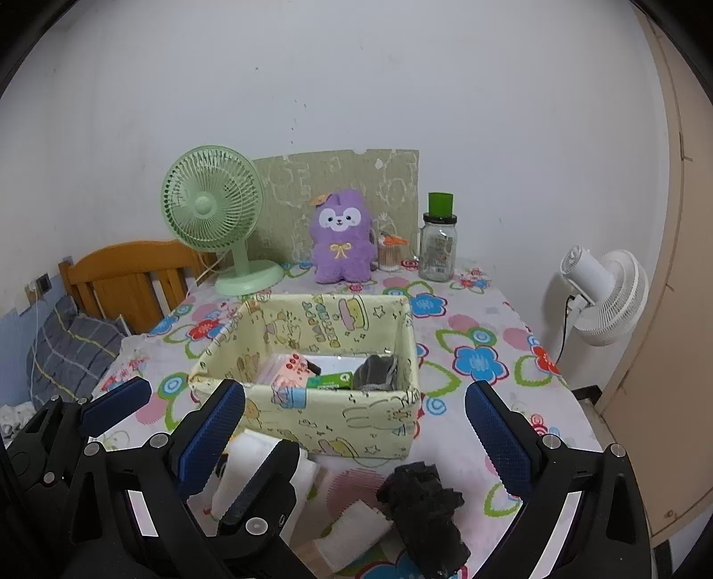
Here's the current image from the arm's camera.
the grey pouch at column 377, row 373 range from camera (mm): 264
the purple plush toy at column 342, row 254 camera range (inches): 22
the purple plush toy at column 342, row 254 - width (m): 0.12
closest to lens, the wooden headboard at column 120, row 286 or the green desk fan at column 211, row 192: green desk fan
